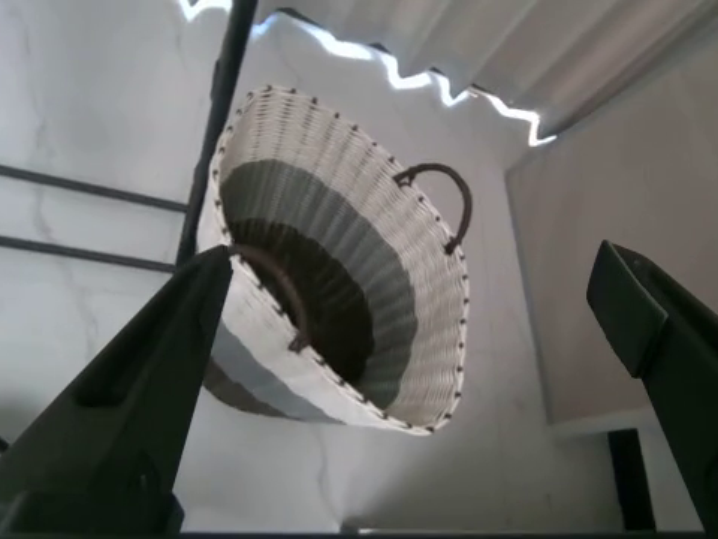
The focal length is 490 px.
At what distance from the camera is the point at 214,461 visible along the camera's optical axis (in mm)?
900

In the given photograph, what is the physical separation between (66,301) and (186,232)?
250mm

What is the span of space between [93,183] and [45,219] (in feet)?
0.384

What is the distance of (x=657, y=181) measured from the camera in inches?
43.49

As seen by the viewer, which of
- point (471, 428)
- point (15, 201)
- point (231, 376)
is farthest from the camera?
point (471, 428)

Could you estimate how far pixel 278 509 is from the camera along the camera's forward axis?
2.995ft

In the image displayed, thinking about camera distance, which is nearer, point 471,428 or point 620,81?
point 471,428

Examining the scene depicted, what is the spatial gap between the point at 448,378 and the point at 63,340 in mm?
681

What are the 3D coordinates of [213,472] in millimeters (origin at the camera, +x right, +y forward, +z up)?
(-266, 892, -372)

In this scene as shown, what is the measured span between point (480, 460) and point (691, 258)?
25.38 inches

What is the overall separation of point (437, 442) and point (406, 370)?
0.397m

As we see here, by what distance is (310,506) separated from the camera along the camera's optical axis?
0.936 meters

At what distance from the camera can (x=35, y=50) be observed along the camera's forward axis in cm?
105.4

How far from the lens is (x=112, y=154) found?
1038 millimetres

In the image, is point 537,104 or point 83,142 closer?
point 83,142

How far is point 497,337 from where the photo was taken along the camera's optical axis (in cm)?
126.3

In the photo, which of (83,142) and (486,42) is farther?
(486,42)

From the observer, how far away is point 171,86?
116.1 cm

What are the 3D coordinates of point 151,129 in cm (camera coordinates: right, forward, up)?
(-46.2, 109.7, 31.3)

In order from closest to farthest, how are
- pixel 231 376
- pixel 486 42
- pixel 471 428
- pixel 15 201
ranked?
1. pixel 231 376
2. pixel 15 201
3. pixel 471 428
4. pixel 486 42

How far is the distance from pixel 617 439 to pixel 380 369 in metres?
0.834

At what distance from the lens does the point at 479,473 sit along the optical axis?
1100 millimetres

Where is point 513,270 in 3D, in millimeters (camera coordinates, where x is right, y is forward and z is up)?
(446, 1378, -3)
